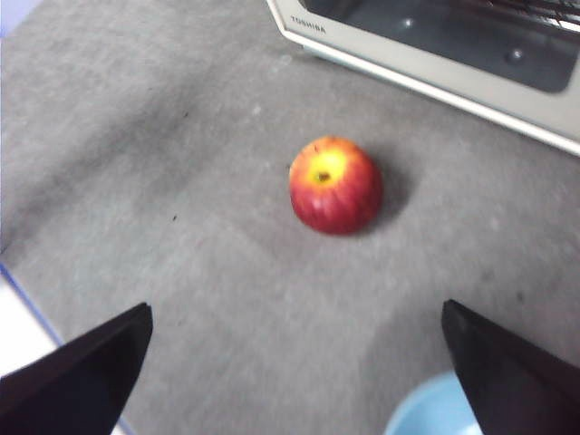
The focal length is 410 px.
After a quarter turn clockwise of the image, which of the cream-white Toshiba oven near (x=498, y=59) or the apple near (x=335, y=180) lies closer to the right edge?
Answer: the cream-white Toshiba oven
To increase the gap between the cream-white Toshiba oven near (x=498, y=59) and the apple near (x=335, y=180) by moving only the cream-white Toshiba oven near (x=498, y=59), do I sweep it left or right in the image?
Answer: right
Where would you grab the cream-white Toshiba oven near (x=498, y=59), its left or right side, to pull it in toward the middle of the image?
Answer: left
